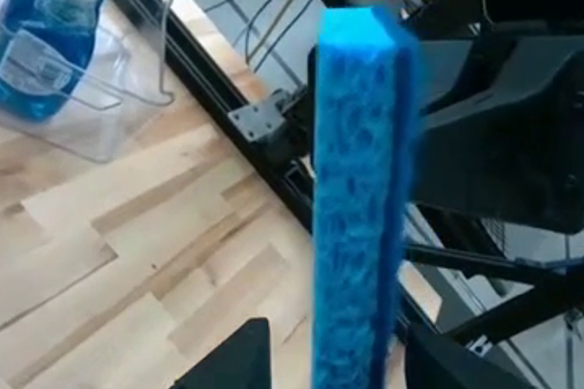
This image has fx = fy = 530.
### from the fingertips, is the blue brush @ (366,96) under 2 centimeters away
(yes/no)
no

